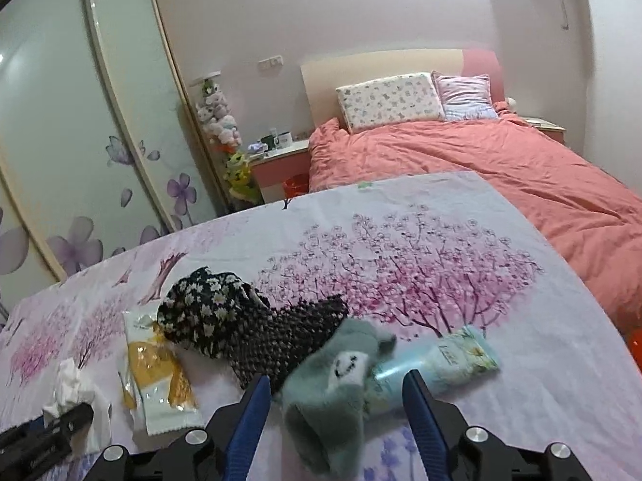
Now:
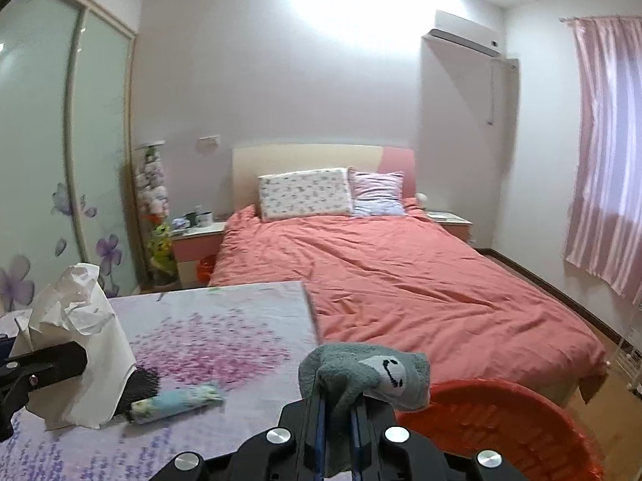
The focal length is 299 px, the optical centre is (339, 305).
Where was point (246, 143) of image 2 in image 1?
[313, 59]
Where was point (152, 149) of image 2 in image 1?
[208, 81]
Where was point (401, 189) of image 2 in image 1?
[490, 93]
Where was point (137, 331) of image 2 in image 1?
[268, 253]
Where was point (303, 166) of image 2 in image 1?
[382, 73]
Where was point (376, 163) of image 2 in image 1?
[459, 66]
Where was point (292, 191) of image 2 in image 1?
[377, 99]
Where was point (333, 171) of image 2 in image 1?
[416, 76]
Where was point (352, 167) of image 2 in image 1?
[435, 71]
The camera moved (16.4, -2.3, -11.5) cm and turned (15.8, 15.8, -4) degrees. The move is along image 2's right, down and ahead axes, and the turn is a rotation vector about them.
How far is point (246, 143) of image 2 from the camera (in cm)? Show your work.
In image 1: (313, 59)
Lens distortion: too large to triangulate
Estimated depth ≈ 195.2 cm
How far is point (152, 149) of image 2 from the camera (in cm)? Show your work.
In image 1: (208, 81)
Lens distortion: too large to triangulate
Estimated depth ≈ 164.3 cm
